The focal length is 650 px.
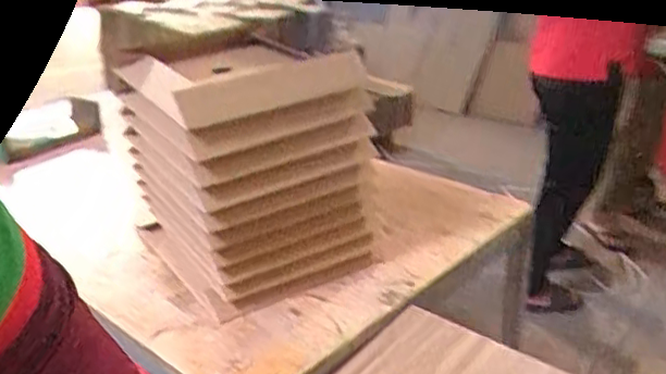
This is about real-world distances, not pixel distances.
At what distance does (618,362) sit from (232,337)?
1432 millimetres

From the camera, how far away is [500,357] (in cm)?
73.2

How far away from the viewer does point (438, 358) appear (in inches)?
28.51

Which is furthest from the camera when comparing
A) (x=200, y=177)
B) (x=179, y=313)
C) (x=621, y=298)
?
(x=621, y=298)

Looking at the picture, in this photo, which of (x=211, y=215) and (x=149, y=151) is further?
(x=149, y=151)

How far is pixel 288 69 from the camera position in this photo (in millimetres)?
1052

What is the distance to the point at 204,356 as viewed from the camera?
73.1 cm

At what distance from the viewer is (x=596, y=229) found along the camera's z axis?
2.386 metres

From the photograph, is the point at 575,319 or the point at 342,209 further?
the point at 575,319

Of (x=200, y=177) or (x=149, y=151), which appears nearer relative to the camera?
(x=200, y=177)

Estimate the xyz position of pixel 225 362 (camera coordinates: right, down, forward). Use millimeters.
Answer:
(-119, 194, 714)

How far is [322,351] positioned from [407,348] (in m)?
0.097

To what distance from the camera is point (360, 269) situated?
85.8 cm

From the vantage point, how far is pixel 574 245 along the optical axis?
230.1cm

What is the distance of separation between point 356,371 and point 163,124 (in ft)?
1.189

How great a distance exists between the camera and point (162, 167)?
2.677 feet

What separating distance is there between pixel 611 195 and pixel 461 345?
64.92 inches

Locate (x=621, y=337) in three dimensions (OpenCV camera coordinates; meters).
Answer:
(0.833, 0.435, 1.863)

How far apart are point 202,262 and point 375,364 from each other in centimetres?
25.3

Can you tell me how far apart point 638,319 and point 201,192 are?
162.4cm

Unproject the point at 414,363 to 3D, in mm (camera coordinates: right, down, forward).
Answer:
(89, 194, 709)

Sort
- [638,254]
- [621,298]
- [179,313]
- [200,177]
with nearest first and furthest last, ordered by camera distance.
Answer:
[200,177]
[179,313]
[621,298]
[638,254]

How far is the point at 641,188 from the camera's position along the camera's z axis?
2192 millimetres
